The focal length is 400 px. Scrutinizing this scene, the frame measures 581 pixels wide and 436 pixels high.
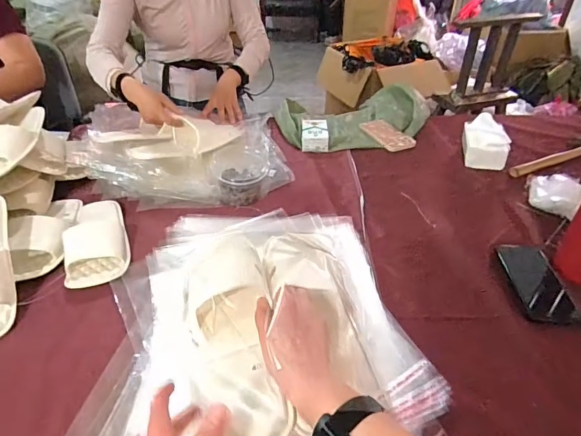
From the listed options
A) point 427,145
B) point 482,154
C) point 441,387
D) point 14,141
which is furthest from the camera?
point 427,145

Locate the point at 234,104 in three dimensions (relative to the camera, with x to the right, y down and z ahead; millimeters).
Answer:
(-168, -342, 1202)

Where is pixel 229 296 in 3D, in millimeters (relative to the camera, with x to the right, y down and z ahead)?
(-75, 96, 492)

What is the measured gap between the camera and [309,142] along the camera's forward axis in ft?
3.407

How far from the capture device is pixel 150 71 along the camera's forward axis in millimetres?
1359

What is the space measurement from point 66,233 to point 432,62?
2.313 meters

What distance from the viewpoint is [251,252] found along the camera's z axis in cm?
57.1

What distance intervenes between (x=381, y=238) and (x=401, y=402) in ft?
1.078

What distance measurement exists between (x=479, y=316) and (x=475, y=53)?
1634 mm

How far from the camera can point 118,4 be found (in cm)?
110.8

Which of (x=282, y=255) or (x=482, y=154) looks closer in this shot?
(x=282, y=255)

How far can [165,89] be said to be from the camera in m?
1.335

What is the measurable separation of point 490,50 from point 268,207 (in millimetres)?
1560

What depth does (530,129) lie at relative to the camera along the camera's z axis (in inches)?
50.91

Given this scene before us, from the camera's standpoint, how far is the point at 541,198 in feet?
2.757

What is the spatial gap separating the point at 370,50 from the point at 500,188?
5.628ft

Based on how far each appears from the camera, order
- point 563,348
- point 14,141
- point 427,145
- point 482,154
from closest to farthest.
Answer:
point 563,348 < point 14,141 < point 482,154 < point 427,145

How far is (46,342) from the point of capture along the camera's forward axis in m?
0.560

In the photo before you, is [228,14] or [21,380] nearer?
[21,380]

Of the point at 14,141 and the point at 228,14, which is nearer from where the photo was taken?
the point at 14,141

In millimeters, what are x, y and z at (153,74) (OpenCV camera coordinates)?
(-462, -484, 1350)

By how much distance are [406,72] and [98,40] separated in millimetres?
1681

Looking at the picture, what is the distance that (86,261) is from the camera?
67.7 centimetres
